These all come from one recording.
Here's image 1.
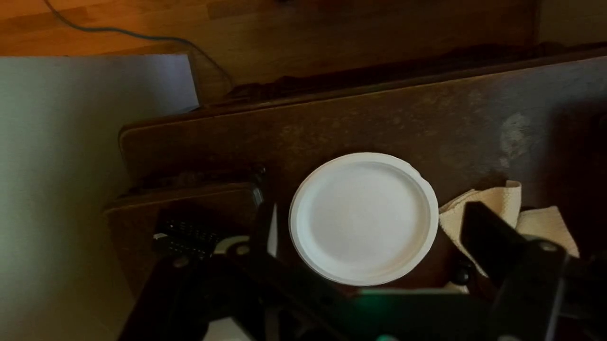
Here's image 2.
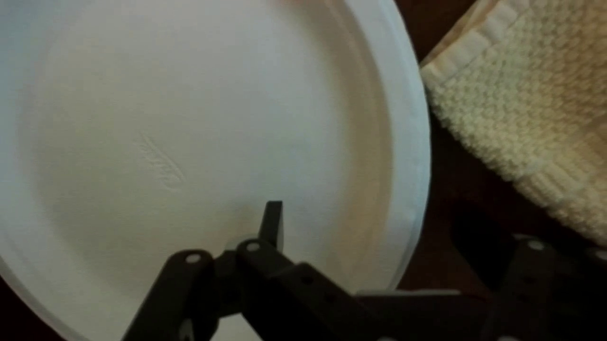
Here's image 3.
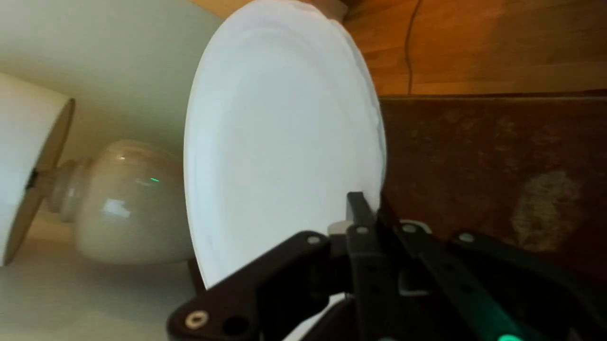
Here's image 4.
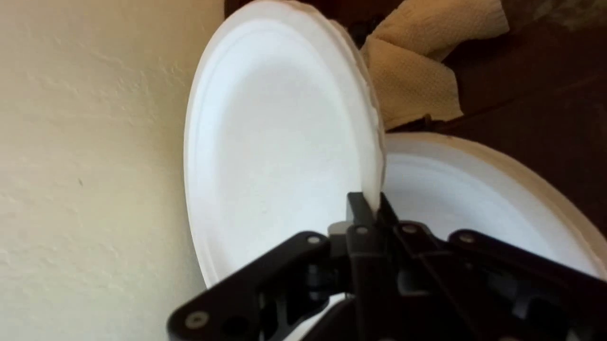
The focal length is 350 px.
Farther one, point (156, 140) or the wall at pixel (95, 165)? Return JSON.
{"answer": "point (156, 140)"}

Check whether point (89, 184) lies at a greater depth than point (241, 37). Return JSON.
{"answer": true}

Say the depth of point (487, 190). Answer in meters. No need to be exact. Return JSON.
{"answer_m": 0.18}

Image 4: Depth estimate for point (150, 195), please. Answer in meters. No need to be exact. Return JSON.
{"answer_m": 0.35}

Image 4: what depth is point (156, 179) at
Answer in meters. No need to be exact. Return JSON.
{"answer_m": 0.36}

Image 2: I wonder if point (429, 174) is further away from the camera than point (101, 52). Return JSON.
{"answer": false}

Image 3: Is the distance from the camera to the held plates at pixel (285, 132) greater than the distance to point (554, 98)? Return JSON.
{"answer": false}

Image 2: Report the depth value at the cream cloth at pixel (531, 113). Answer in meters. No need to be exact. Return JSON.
{"answer_m": 0.14}

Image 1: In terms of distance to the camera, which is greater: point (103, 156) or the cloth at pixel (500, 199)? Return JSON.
{"answer": "point (103, 156)"}

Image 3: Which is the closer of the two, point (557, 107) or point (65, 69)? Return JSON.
{"answer": "point (557, 107)"}

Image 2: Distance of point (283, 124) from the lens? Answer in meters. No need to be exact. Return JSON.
{"answer_m": 0.16}

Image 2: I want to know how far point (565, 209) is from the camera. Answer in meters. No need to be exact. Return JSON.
{"answer_m": 0.14}

